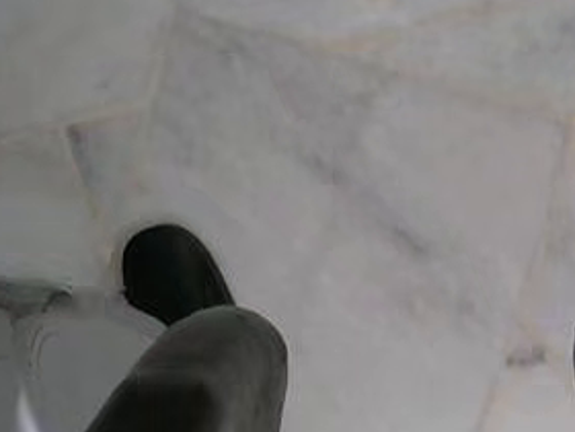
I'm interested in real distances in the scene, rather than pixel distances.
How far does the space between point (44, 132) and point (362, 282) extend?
0.851 feet

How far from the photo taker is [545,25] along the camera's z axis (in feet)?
2.013

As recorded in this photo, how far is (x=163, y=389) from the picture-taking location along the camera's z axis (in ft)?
0.243

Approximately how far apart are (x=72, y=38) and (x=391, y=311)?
1.012ft

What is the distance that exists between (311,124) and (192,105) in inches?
3.49

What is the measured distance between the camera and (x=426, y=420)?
625 mm

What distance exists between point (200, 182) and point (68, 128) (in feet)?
0.339

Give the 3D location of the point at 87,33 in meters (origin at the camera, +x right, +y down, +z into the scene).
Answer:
(-0.143, -0.131, 0.642)

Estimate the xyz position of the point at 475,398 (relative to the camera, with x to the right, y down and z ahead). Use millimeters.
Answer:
(145, 140, 622)

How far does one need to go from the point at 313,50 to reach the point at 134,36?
131mm

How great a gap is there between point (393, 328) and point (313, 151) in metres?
0.146

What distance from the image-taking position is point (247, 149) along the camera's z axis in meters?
0.633

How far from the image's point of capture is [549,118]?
24.19 inches

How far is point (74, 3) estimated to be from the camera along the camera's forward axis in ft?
2.109

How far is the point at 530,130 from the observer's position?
2.020 feet

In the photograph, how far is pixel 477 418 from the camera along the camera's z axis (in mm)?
622

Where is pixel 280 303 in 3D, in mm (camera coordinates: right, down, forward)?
(-4, 66, 633)

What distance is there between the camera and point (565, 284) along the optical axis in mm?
616
